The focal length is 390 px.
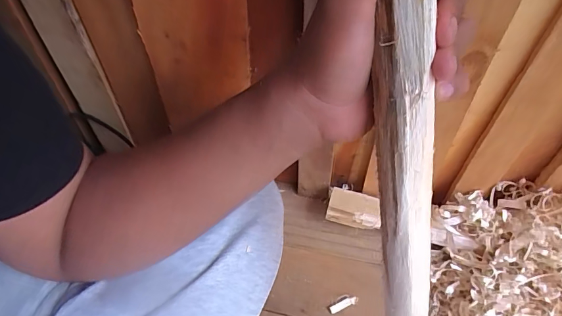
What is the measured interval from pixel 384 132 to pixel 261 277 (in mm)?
216

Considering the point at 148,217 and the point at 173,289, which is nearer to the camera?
the point at 148,217

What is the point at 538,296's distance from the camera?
0.443 metres

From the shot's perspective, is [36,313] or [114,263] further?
[36,313]

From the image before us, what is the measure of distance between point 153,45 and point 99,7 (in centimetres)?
6.8

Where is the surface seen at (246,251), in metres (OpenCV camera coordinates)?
(-0.030, 0.084, 0.346)

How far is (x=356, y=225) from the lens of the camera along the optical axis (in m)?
0.536

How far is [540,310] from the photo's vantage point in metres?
0.439

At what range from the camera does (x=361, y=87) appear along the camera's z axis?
20.0 cm

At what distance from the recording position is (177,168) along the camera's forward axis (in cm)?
26.3

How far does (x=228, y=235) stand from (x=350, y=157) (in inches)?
10.19

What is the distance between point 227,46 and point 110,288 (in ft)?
0.852

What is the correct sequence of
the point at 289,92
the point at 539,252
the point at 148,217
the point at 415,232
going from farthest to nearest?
the point at 539,252 → the point at 148,217 → the point at 415,232 → the point at 289,92

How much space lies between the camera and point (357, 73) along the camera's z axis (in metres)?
0.191

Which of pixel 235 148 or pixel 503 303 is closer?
pixel 235 148

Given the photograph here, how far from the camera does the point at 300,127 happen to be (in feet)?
0.731

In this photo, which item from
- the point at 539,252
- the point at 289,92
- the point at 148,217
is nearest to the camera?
the point at 289,92

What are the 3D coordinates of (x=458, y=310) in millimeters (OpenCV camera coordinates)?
(221, 189, 478)

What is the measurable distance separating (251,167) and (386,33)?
0.380ft

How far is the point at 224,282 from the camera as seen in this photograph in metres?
0.332

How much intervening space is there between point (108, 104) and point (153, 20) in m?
0.177

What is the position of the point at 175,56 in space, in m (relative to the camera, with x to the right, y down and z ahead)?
(-0.120, -0.115, 0.441)

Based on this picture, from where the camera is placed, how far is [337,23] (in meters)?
0.169
